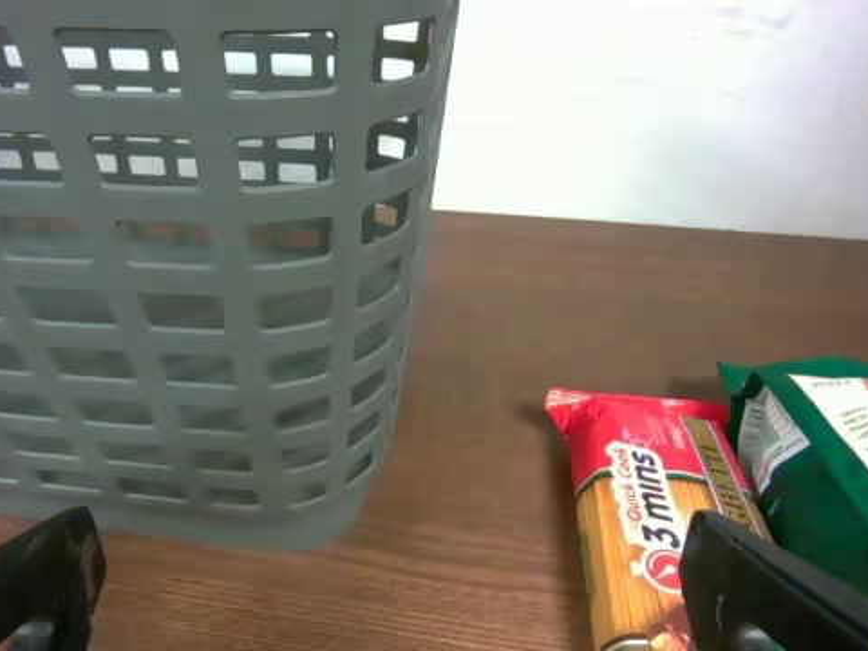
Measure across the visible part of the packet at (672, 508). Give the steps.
Actual span: about 7.9 cm
Edge pixels: (580, 527), (750, 493)
Span in the image = sqrt((750 - 580)^2 + (527 - 493)^2) = 173 px
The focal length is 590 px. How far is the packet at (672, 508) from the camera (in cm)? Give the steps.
Distance from the camera = focal length * actual span / span in the image = 590 * 7.9 / 173 = 26.9 cm
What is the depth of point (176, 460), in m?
0.213
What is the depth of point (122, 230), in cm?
15.5
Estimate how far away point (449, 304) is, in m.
0.451
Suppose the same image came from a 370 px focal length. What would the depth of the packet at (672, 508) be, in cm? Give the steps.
Distance from the camera = focal length * actual span / span in the image = 370 * 7.9 / 173 = 16.9 cm
